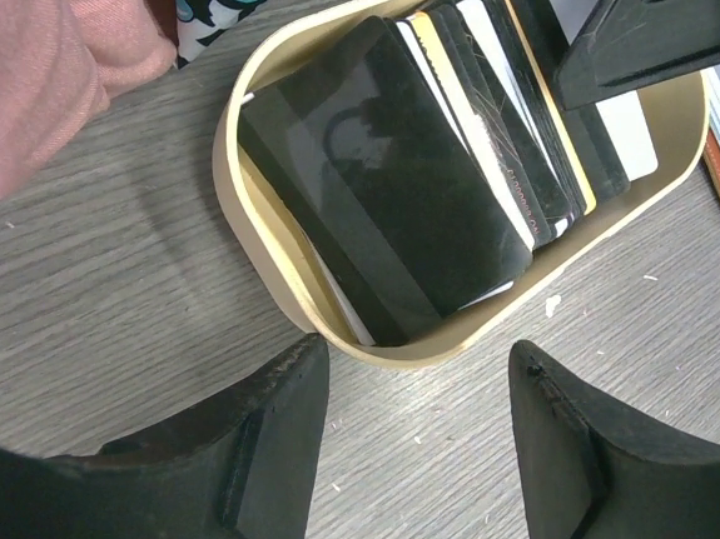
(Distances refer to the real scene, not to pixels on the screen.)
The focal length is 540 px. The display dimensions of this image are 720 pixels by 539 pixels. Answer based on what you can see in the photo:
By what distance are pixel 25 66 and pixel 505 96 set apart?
0.467ft

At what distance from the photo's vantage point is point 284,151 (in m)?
0.163

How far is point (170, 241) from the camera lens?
17.3cm

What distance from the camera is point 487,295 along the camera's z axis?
16.5cm

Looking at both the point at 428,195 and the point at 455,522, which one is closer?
the point at 428,195

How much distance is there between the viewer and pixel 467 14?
0.569 ft

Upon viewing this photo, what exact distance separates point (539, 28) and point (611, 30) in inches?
1.38

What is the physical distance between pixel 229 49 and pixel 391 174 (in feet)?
0.220

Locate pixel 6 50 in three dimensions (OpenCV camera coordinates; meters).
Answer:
(-0.039, -0.025, 0.066)

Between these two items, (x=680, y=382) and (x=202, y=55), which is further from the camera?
(x=680, y=382)

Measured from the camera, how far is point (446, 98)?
0.164 m

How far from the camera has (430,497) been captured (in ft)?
0.673

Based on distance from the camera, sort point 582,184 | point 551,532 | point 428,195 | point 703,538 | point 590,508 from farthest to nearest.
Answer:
point 582,184, point 428,195, point 551,532, point 590,508, point 703,538

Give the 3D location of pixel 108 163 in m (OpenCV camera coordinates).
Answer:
(-0.072, -0.031, 0.167)

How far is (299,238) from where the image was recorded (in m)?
0.173

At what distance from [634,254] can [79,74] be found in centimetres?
23.9

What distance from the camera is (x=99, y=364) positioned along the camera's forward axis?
165 mm

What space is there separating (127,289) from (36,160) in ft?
0.263

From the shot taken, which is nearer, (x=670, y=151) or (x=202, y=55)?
(x=202, y=55)

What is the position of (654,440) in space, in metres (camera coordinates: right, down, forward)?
(0.041, 0.024, 0.070)

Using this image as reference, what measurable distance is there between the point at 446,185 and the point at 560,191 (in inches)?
1.88

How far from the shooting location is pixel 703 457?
0.191 ft

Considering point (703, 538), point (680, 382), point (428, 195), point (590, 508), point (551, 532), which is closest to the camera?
point (703, 538)
